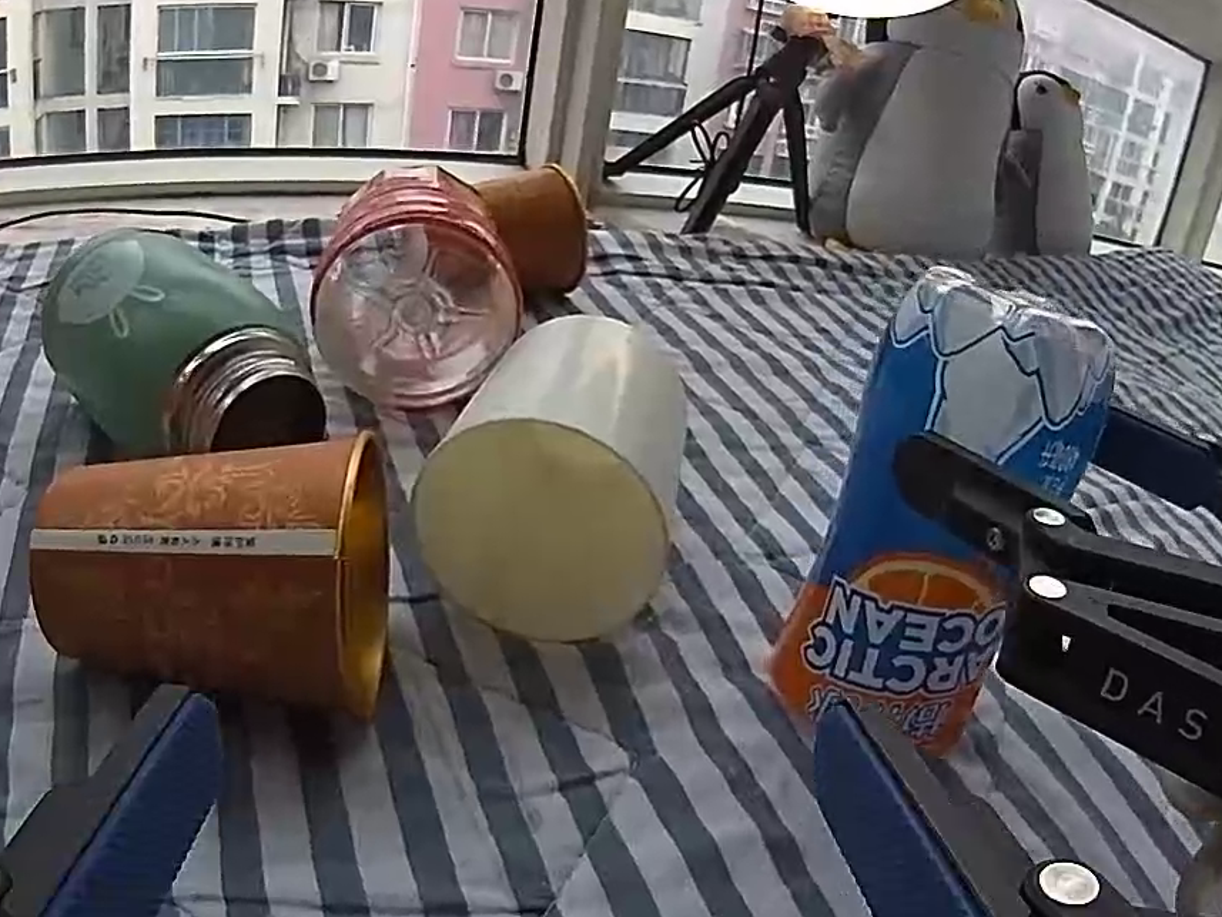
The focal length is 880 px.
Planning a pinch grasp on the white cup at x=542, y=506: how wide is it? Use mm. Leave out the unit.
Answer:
66
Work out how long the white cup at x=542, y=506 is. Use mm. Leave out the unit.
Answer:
102
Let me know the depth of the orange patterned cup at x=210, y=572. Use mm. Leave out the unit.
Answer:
185
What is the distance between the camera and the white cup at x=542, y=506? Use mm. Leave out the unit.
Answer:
234
